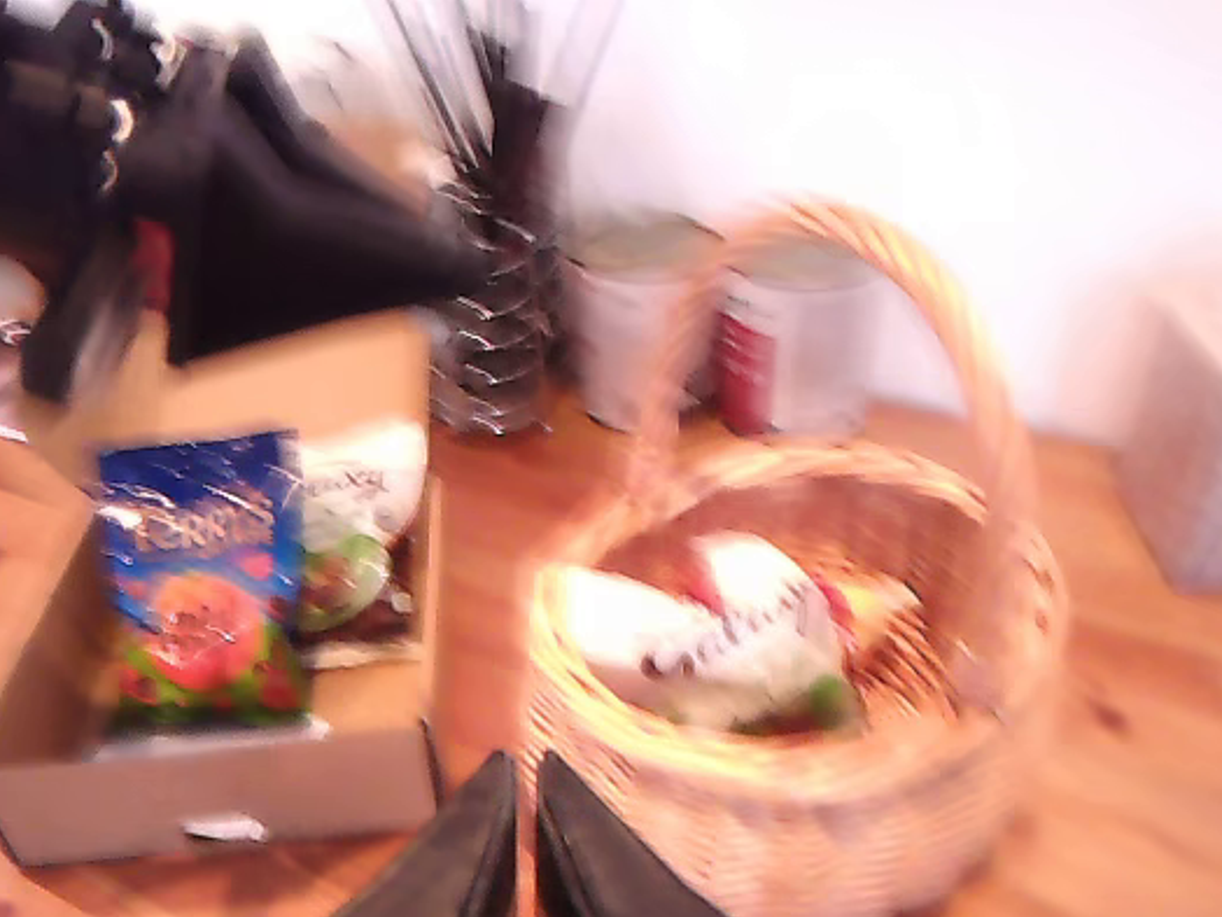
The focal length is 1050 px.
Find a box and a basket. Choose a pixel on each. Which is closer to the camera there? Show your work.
Box: at (59, 796), depth ≈ 44.8 cm
Basket: at (822, 836), depth ≈ 34.6 cm
Compare the depths: 34.6 < 44.8
Closer to the camera: basket
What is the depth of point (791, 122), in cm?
66.0
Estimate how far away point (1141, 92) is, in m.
0.556
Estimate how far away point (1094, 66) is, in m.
0.559
